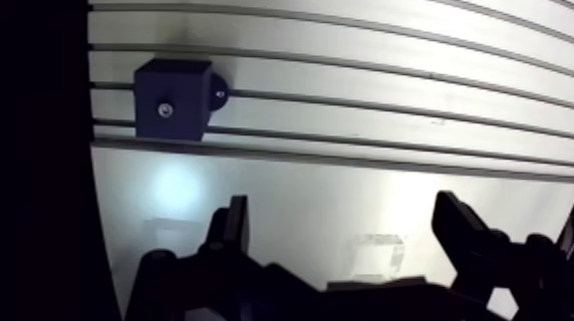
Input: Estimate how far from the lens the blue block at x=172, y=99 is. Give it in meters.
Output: I'd say 0.387 meters.
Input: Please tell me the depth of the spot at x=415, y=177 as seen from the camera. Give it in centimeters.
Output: The spot at x=415, y=177 sits about 50.9 centimeters away.
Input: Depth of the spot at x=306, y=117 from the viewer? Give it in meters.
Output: The depth is 0.478 meters.
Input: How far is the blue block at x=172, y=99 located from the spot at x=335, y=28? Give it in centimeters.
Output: Roughly 20.3 centimeters in a straight line.
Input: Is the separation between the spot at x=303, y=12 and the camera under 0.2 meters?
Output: Nope.
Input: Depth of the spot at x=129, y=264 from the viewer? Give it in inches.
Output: The spot at x=129, y=264 sits about 21.7 inches away.
